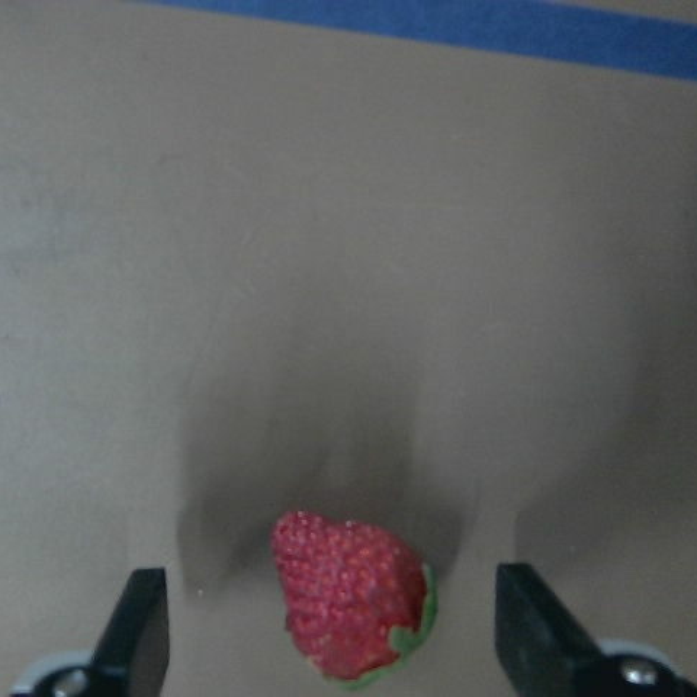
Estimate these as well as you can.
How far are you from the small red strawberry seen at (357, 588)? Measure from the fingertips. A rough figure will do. about 3 centimeters
